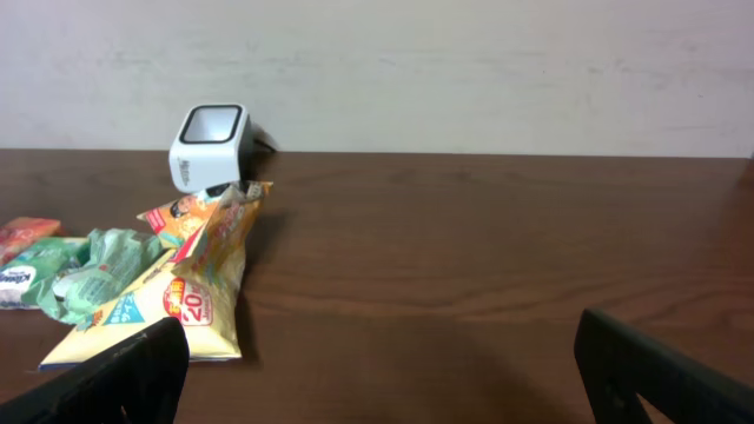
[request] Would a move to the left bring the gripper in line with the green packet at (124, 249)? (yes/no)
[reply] yes
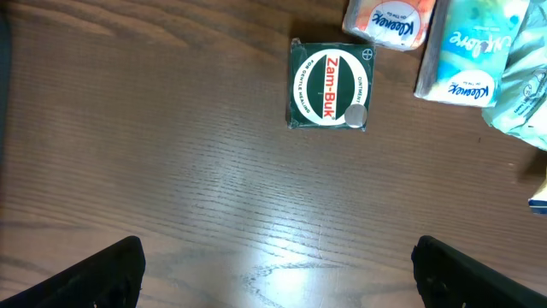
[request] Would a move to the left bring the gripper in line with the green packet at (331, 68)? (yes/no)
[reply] no
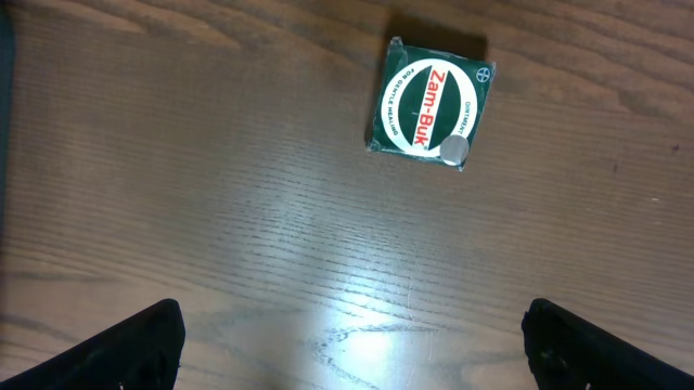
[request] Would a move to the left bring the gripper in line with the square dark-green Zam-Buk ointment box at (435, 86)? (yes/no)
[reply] no
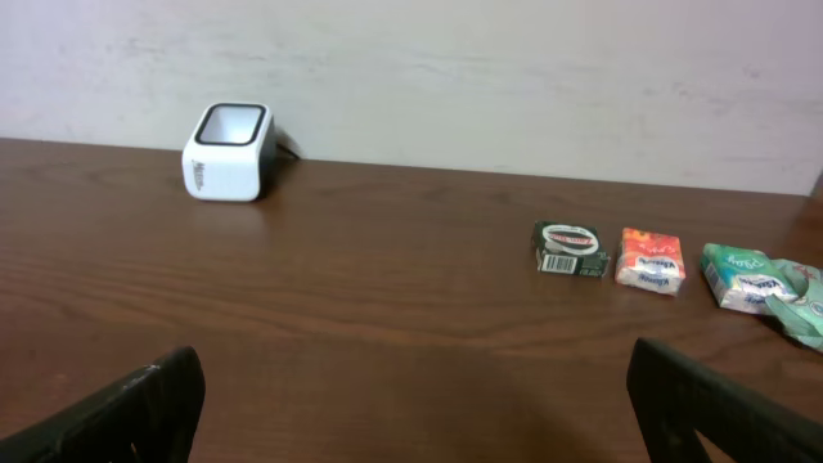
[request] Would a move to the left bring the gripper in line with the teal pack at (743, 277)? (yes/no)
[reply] no
